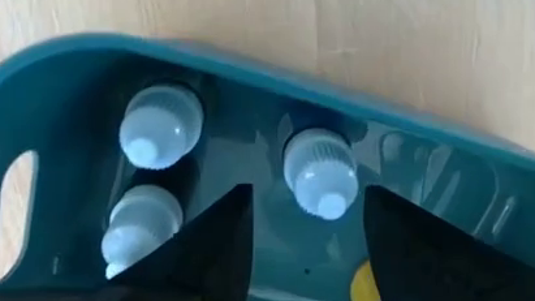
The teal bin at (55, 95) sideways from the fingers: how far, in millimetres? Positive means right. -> -56
